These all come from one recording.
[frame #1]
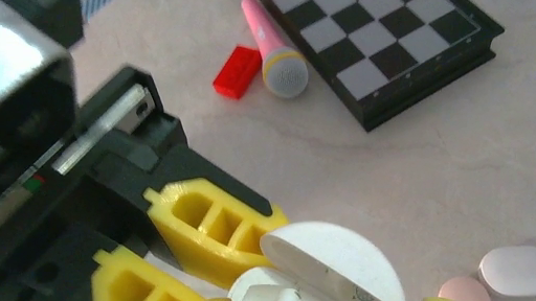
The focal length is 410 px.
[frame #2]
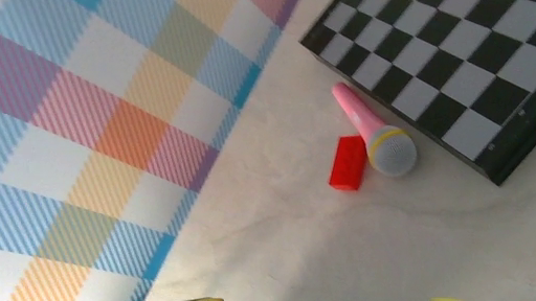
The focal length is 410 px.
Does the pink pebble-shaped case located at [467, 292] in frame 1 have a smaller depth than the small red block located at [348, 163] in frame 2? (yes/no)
Yes.

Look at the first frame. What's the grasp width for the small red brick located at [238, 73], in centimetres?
3.8 cm.

